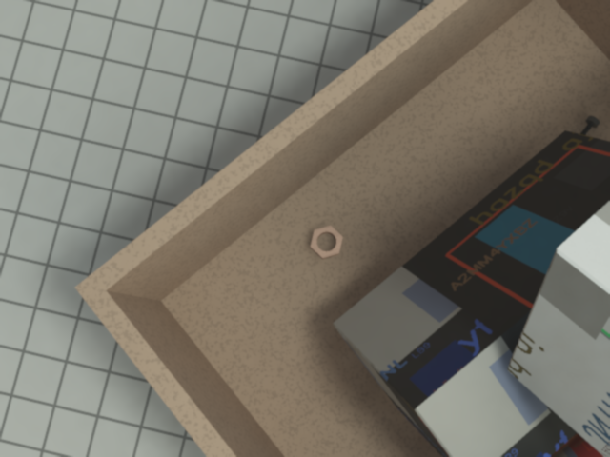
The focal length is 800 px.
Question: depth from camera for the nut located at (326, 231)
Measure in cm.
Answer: 43.4

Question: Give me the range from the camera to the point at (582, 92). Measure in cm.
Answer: 45.1

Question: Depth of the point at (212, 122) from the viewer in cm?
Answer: 45.4

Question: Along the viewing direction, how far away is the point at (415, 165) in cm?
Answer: 44.7

